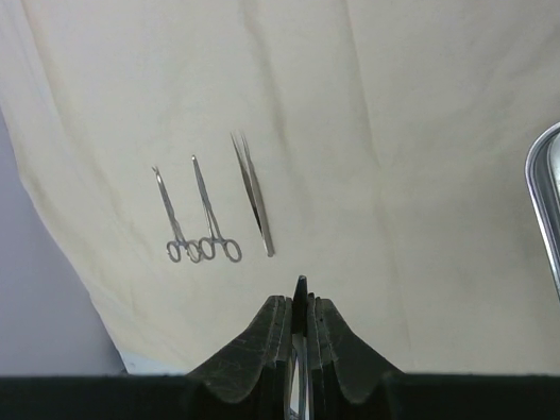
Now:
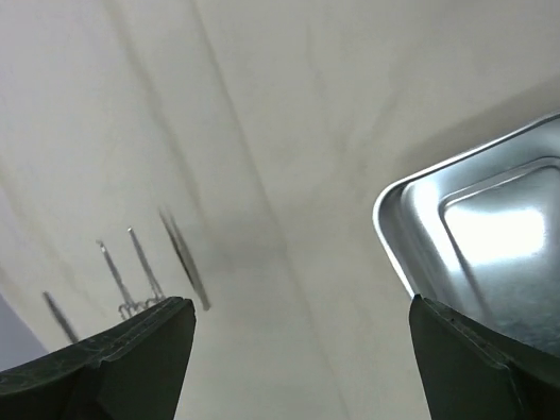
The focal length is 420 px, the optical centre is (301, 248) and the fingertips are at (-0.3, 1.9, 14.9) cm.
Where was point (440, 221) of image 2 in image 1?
out of view
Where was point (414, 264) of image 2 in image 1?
[558, 226]
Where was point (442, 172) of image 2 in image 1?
out of view
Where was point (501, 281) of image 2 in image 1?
out of view
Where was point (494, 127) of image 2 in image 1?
out of view
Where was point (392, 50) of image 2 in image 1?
out of view
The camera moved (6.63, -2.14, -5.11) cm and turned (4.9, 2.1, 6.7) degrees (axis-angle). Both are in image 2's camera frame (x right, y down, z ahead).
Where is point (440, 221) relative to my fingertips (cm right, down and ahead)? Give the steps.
In image 1: out of view, so can't triangulate
Depth ≈ 32.8 cm
Right of the camera = (x - centre x) · depth / focal length = (440 - 301) · 32.8 / 420 = 10.9 cm
Down from the camera = (y - centre y) · depth / focal length = (221 - 248) · 32.8 / 420 = -2.1 cm
From the fingertips = (right, down, depth) - fingertips = (10.9, -2.1, 32.8) - (-0.3, 1.9, 14.9) = (11.2, -4.0, 17.9) cm
Between the fingers? no
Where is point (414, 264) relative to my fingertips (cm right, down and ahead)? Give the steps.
In image 1: (558, 226)
Lens distortion: small
Without the rotation = (558, 226) rotated by (-4.9, -2.1, -6.7) degrees = (534, 234)
Shift in x = 534 - 414 = 120 px
Pixels from centre = 534 - 301 = 233 px
Depth = (focal length · move right - pixels from centre · move ahead) / shift = (420 · 6.63 - 233 · (-5.11)) / 120 = (2784.6 - (-1190.63)) / 120 = 3975.23 / 120 = 33.1 cm
Right of the camera = (x - centre x) · depth / focal length = (414 - 301) · 33.1 / 420 = 8.9 cm
Down from the camera = (y - centre y) · depth / focal length = (264 - 248) · 33.1 / 420 = 1.3 cm
From the fingertips = (right, down, depth) - fingertips = (8.9, 1.3, 33.1) - (-0.3, 1.9, 14.9) = (9.2, -0.6, 18.2) cm
Between the fingers? no
